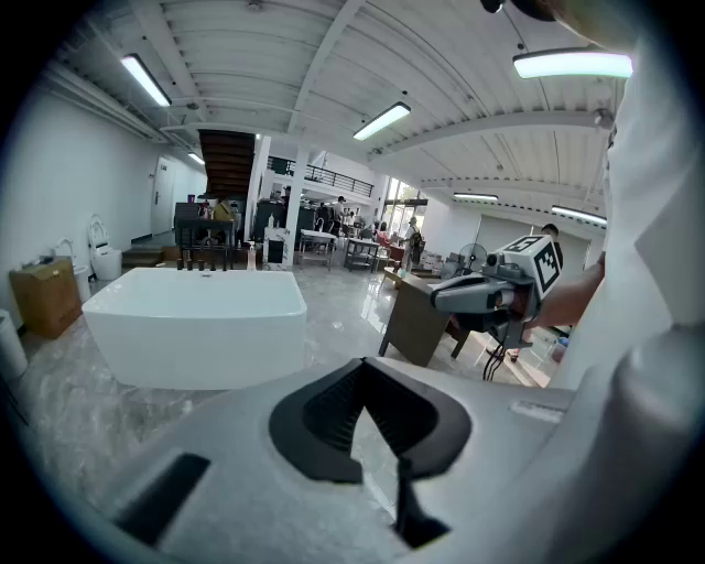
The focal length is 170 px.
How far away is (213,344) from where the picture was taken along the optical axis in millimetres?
690

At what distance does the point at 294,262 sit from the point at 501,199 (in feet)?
19.023

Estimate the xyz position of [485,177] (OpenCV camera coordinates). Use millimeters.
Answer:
(2816, -2242, 2797)

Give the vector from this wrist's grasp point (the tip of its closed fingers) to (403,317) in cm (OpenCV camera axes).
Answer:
(36.7, 26.1, 119.5)

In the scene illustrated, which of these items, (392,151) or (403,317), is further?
(392,151)

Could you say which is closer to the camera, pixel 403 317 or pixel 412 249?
pixel 403 317

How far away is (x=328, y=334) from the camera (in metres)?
1.678

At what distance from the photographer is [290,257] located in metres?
3.449

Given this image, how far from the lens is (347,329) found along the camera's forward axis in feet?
5.981

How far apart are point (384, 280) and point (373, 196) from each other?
3567mm

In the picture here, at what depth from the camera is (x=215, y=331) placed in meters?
0.676

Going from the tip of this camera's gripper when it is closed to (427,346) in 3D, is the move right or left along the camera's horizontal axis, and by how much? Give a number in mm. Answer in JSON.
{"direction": "right", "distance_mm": 509}

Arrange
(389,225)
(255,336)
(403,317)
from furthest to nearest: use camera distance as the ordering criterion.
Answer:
(389,225)
(403,317)
(255,336)

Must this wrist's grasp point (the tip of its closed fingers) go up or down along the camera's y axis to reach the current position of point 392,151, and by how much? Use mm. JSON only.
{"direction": "up", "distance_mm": 2545}

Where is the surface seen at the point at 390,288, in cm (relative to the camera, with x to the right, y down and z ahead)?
(71.2, 19.1, 354.6)

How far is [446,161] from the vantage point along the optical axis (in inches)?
110.05

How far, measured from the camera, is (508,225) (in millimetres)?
4081

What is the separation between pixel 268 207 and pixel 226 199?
1.294 m

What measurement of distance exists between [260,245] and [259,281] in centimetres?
235.0

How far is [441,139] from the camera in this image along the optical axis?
1.846 m

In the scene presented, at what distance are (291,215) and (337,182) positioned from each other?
334.1 cm

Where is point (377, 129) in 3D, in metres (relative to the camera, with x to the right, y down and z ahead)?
(0.278, -2.118, 1.869)

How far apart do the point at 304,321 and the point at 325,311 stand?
3.809 ft

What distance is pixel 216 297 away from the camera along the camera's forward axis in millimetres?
1147

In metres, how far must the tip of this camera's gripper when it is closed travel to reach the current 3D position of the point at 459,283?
0.188

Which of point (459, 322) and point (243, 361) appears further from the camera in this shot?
point (243, 361)

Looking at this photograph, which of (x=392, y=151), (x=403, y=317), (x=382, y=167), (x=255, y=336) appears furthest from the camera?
(x=382, y=167)
